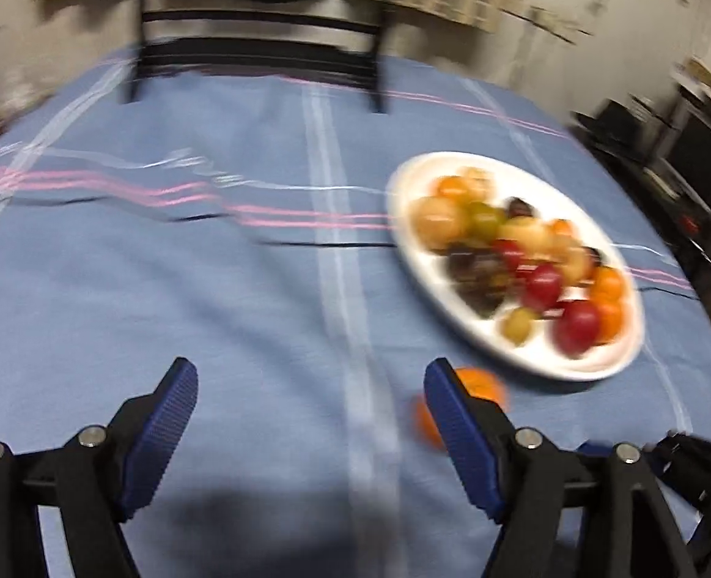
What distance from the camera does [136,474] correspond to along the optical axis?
63 mm

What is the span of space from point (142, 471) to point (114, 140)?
1.161ft

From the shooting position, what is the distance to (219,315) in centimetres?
20.3

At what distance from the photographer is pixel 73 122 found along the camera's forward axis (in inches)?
11.63

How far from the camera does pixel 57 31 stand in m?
0.714

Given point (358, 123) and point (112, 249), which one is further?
point (358, 123)

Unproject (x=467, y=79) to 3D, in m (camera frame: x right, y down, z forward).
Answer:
(0.235, -0.406, 0.639)

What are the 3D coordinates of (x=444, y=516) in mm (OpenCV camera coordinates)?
(49, 117, 165)

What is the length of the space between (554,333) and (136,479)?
0.267m

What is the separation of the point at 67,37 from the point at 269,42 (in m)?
0.992

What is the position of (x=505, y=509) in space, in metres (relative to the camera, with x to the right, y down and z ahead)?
(0.033, 0.047, 0.065)

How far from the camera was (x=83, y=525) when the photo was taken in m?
0.043

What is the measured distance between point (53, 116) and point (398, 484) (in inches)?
19.06

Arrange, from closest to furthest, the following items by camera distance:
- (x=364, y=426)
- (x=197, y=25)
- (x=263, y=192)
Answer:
(x=364, y=426) < (x=263, y=192) < (x=197, y=25)

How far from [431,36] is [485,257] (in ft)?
3.552

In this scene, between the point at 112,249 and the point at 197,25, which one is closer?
the point at 112,249

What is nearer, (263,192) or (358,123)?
(263,192)

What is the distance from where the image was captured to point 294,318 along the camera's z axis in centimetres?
21.0

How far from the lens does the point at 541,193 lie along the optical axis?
366mm

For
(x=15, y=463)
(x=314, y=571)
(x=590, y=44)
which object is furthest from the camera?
(x=590, y=44)

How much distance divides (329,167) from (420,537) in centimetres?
30.6

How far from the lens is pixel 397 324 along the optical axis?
0.243 meters

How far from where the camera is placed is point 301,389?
0.192 m
